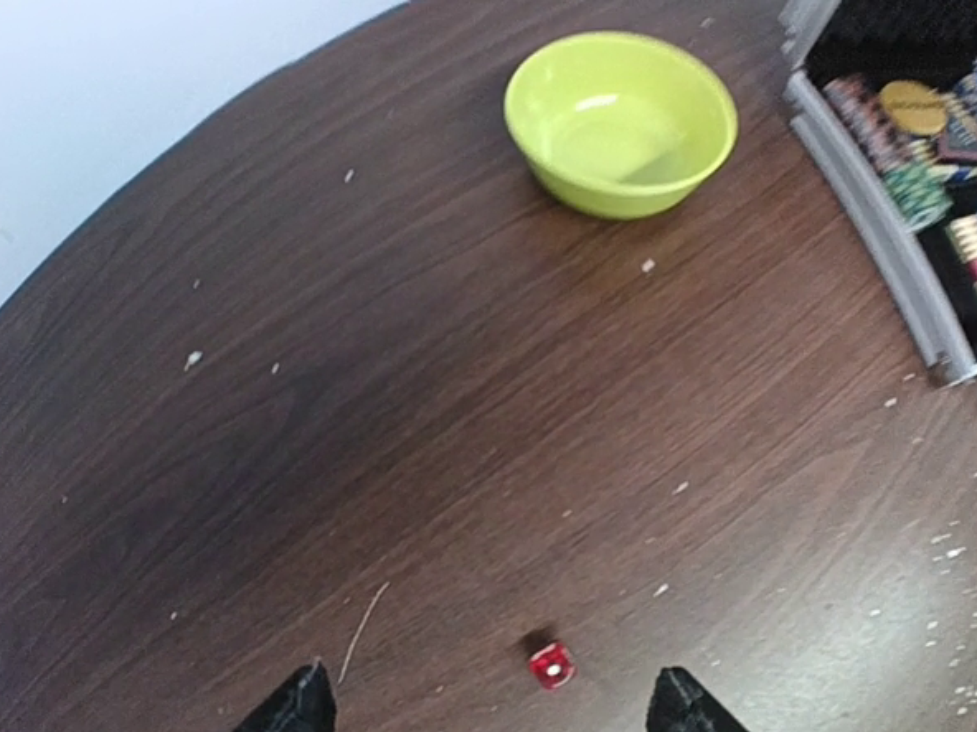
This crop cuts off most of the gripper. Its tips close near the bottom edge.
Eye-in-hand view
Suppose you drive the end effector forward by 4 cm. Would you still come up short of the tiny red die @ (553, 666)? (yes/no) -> yes
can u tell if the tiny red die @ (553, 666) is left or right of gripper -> right
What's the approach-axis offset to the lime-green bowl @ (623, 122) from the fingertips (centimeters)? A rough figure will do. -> That'd be 26 cm.
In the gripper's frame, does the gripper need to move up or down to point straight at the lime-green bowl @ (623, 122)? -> Go up.
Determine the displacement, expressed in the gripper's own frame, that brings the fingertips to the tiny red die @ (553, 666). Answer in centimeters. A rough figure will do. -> It's 3 cm right, 10 cm down and 9 cm forward.
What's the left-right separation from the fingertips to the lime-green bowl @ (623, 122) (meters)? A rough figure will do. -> For the lime-green bowl @ (623, 122): 0.08 m right.
